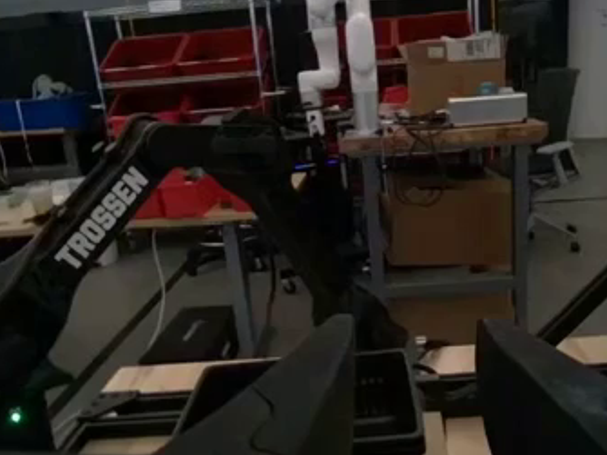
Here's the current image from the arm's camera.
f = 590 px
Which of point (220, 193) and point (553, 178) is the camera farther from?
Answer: Point (553, 178)
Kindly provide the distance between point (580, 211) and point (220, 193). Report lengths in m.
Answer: 3.10 m
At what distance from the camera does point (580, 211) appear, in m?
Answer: 4.24 m
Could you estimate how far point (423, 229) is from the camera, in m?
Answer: 2.38 m
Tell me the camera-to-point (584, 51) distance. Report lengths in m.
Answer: 5.24 m
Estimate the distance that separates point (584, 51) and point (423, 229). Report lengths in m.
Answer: 3.93 m
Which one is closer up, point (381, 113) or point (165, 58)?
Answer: Point (381, 113)
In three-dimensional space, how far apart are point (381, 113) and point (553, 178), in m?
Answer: 1.46 m
